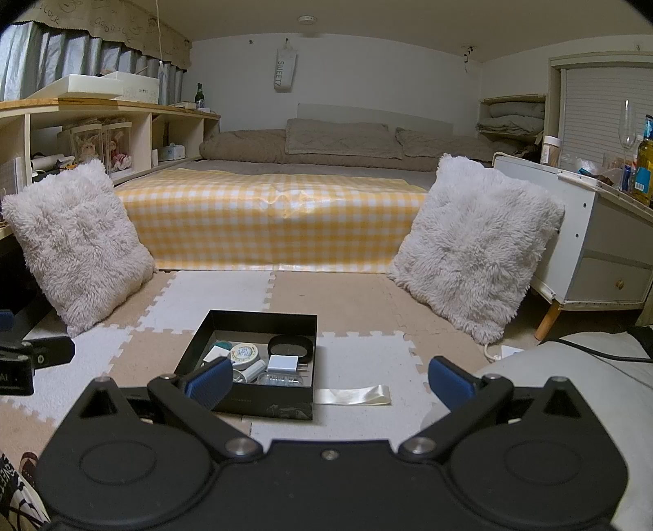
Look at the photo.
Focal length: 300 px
Does the camera see the surface at 393,440 from a shorter distance than the checkered bed at 269,220? True or false?
true

Identify whichever of the surface at 355,360 and the shiny ribbon at 354,396 lies farther from the camera. Tell me briefly.
The surface at 355,360 is the more distant one.

Looking at this photo, is the surface at 293,90 or the foam floor mat at 359,298 farther from where the picture was taken? Tell me briefly.
The surface at 293,90 is more distant.

What's the z-distance of the surface at 174,247 from the camera (mm)? Tell me briefly.
Close to 777 millimeters.

Give the depth of the surface at 314,222 relative to the camera. (Unit: mm) Tell me briefly.
Depth: 755 millimeters.

What's the camera depth reading for the surface at 487,141 (mm)? Tell me briefly.
1944 millimeters from the camera.

I need to know if the surface at 518,217 is closer than 400 millimeters to the camera. True or false?
false

